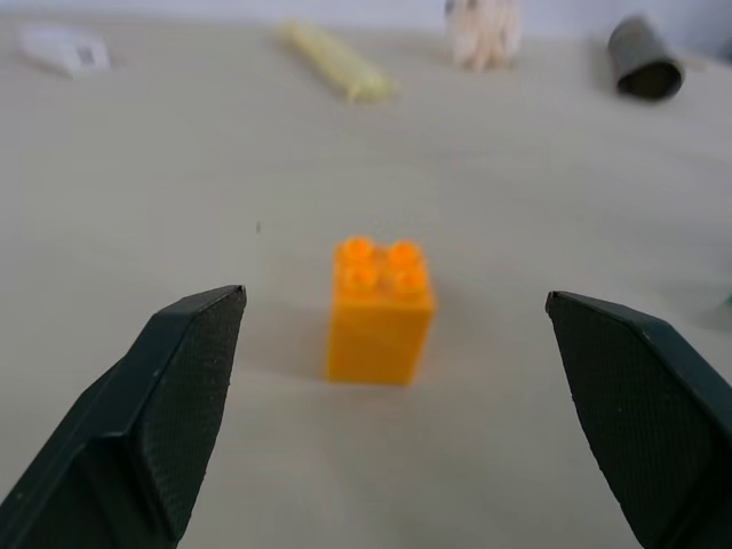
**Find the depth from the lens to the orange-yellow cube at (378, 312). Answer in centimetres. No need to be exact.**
14cm

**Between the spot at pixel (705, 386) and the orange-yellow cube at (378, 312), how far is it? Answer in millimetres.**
88mm

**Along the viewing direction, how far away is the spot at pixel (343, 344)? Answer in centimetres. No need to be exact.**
14cm

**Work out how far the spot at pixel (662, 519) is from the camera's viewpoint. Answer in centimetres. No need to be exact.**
6cm

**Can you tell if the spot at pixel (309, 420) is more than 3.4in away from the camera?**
Yes

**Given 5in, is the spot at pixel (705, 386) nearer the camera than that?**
Yes

